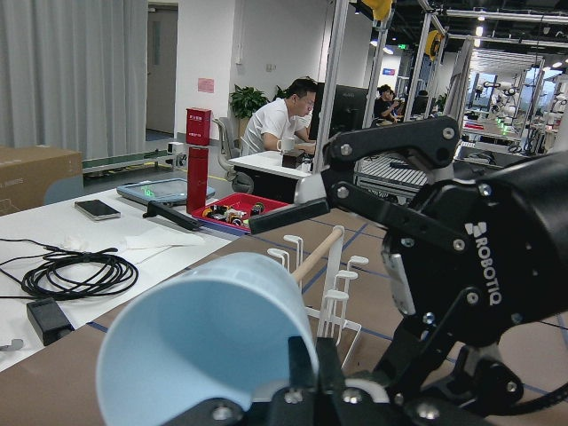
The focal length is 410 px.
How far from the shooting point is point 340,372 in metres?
0.130

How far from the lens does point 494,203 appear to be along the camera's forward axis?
0.186 meters

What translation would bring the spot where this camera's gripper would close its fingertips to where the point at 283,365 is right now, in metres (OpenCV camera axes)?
(-0.014, 0.013, 0.032)

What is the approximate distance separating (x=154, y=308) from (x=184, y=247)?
3.192 feet

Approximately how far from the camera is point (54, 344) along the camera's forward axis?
57.7 cm

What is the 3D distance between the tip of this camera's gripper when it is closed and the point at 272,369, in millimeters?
39

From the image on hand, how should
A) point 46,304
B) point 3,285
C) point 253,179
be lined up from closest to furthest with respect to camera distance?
1. point 46,304
2. point 3,285
3. point 253,179

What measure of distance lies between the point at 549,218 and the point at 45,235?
1176mm

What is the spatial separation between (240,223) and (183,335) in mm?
1065

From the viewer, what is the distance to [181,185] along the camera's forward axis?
156.2 cm

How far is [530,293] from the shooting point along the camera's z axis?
0.602 feet

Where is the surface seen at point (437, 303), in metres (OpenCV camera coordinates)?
(0.071, 0.041, 0.191)

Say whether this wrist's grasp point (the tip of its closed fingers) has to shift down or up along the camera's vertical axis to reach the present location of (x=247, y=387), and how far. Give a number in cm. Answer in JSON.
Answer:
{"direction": "down", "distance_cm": 2.0}

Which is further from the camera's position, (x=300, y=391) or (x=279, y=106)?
(x=279, y=106)

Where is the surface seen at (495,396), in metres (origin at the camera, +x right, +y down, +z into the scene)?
(0.099, 0.086, 0.194)

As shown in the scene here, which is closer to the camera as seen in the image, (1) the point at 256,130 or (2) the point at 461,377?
(2) the point at 461,377

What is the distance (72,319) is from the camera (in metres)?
0.766

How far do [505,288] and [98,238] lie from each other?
110.0 centimetres

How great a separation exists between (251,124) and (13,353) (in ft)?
7.720

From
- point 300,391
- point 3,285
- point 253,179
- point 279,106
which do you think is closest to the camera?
point 300,391

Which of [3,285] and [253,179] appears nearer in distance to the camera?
[3,285]

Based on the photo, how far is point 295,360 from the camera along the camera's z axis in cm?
13.8

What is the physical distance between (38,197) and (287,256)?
2.806 metres

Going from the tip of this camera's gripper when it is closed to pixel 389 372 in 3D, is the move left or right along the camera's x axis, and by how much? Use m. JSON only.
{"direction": "right", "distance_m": 0.039}

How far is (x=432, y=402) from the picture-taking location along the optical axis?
0.351ft

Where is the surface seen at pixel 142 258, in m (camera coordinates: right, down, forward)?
(-0.358, 0.110, 1.026)

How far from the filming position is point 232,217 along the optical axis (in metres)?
1.284
